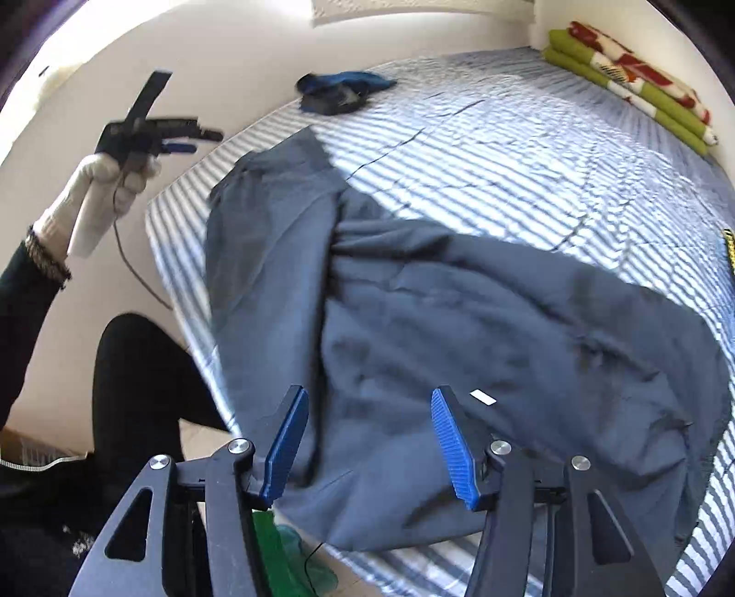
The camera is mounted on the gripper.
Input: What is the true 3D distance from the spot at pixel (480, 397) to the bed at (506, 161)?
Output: 321 mm
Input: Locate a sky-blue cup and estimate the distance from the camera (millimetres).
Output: No sky-blue cup in view, so I can't say.
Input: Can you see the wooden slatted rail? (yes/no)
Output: No
